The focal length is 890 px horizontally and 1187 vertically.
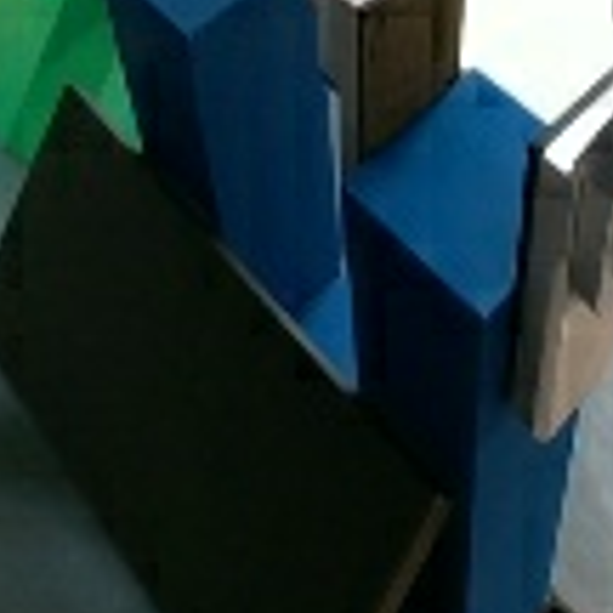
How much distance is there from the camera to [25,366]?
20.5 cm

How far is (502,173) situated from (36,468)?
0.105 m

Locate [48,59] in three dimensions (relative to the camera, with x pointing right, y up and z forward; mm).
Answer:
(-95, 68, 359)

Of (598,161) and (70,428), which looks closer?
(598,161)

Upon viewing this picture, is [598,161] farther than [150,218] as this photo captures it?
No

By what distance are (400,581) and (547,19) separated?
0.654 meters

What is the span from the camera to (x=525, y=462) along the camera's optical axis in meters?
0.153

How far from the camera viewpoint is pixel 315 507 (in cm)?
15.6

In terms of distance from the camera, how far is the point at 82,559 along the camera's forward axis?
169 millimetres

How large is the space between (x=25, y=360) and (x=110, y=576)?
51 mm

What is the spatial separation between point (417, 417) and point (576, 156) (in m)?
0.050

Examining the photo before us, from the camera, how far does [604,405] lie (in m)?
0.416

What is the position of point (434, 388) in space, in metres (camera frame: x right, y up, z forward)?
(0.020, -0.010, 0.141)

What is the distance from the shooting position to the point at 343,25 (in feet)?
0.428

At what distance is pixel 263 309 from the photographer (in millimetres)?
170

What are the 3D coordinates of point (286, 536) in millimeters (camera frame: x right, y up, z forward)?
(-3, -31, 158)

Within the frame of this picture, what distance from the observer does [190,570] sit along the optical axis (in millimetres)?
169

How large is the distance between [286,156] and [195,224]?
22mm

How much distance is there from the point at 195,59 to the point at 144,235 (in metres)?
0.033

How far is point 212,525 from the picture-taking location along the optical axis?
168mm
